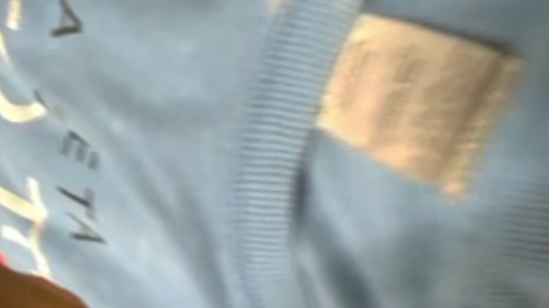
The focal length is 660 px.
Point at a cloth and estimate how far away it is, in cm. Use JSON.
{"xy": [302, 262], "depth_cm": 15.5}
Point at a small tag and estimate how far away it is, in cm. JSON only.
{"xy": [420, 84], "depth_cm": 12.8}
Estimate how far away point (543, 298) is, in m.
0.132
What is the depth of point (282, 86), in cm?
14.4
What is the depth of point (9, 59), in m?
0.201
